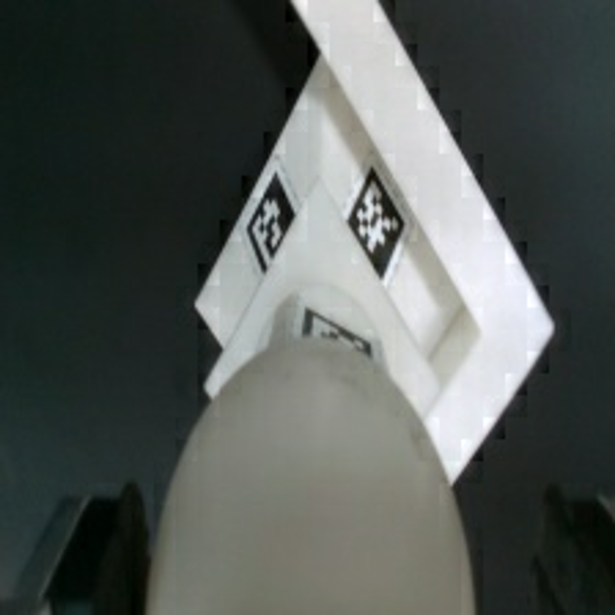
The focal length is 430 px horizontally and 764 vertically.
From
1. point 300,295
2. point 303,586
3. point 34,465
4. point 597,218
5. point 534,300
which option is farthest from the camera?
point 34,465

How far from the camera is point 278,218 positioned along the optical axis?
0.604 ft

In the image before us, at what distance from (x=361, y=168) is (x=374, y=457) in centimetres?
11.4

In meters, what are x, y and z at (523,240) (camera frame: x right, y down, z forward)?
(0.094, -0.016, 0.194)

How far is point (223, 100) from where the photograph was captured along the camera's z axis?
193 mm

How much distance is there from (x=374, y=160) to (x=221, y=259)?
7.3cm

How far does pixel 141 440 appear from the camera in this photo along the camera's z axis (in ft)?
0.730

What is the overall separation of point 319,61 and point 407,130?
43 mm

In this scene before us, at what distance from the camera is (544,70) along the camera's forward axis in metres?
0.183

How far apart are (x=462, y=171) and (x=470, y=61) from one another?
0.038 metres

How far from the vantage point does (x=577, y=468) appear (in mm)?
210

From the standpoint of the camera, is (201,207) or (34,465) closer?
(201,207)

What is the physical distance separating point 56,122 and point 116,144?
28 millimetres

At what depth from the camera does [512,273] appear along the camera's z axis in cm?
16.8

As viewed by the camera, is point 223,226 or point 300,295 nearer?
point 300,295

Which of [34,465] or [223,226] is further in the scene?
[34,465]

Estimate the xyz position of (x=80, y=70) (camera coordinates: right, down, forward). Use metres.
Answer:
(-0.103, -0.059, 0.195)

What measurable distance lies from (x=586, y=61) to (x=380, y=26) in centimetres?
9.4

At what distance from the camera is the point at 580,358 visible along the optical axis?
0.661 ft

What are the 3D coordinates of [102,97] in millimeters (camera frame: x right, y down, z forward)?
(-94, -52, 196)

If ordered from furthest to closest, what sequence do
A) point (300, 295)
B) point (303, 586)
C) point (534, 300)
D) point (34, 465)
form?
1. point (34, 465)
2. point (534, 300)
3. point (300, 295)
4. point (303, 586)

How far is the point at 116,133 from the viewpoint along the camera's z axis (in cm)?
19.8

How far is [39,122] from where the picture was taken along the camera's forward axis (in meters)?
0.200
